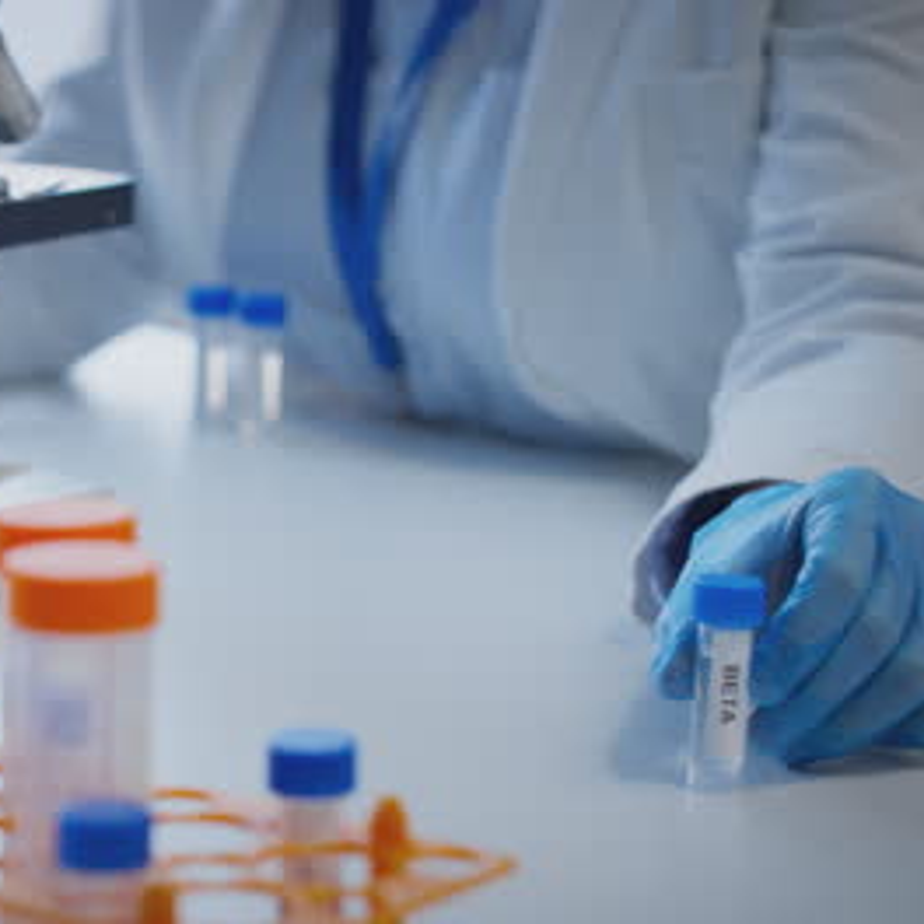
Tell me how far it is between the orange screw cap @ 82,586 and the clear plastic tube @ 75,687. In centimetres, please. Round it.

About 3 cm

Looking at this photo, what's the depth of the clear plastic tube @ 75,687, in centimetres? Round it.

About 86 cm

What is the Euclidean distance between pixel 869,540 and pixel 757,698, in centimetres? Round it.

About 6 cm

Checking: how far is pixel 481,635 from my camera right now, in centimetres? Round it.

About 125 cm

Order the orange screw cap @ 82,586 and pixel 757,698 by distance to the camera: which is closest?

The orange screw cap @ 82,586

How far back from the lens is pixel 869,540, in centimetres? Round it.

About 110 cm

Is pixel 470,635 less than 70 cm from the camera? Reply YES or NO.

NO

